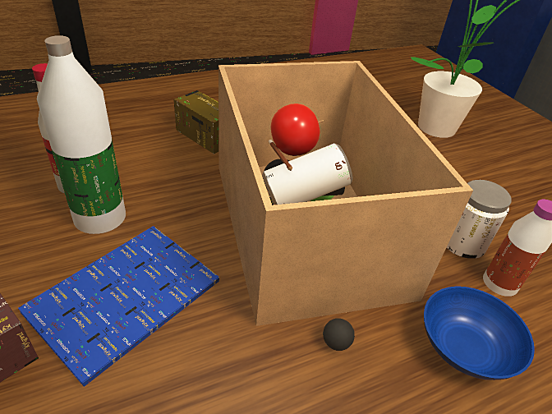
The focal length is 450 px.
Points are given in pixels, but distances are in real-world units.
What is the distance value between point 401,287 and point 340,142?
1.224 feet

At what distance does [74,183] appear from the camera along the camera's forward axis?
0.68m

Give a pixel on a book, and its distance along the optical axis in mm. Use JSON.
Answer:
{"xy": [117, 302], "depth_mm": 639}

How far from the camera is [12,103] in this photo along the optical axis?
1044 millimetres

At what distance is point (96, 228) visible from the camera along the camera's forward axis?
743mm

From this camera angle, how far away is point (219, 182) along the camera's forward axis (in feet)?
2.89

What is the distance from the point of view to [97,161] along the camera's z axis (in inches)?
26.26

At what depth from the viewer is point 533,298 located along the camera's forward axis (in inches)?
28.40

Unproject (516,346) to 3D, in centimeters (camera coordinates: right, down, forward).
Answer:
(32.9, 19.1, 62.3)

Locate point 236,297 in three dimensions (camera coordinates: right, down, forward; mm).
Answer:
(-59, 137, 675)

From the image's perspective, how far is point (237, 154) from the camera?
65.6 centimetres

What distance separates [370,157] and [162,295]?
42.5 cm

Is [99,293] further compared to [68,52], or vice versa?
[99,293]

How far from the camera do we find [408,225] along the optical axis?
0.57 m

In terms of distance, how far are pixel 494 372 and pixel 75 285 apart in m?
0.60

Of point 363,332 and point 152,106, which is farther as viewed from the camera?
point 152,106

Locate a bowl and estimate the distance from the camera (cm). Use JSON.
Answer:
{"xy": [478, 333], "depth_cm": 65.7}

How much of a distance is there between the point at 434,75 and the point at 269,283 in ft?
2.41

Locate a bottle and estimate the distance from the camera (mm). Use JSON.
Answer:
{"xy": [522, 249], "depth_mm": 659}
